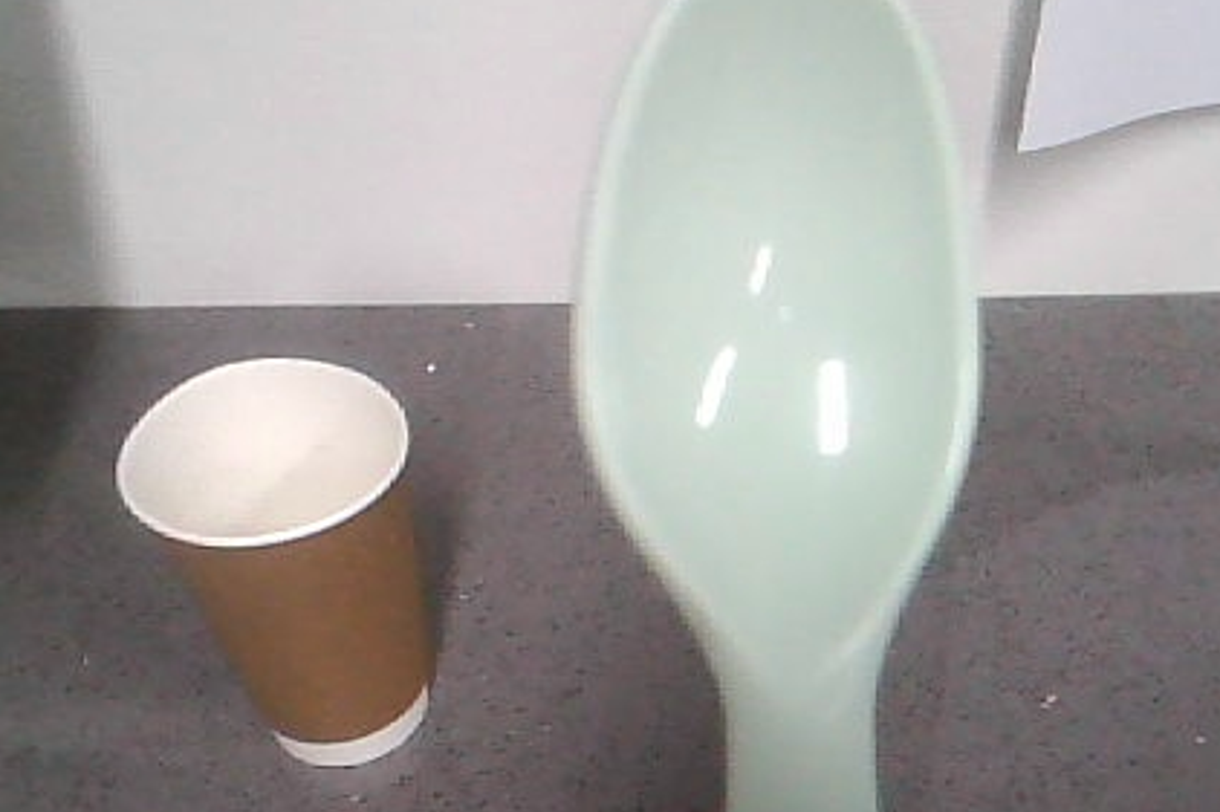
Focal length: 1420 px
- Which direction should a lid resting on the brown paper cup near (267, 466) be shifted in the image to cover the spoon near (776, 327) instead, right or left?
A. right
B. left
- A. right
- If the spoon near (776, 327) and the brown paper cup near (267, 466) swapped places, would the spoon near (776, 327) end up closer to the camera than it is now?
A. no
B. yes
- A. no
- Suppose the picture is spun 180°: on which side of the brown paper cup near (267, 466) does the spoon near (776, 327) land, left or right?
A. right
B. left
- B. left
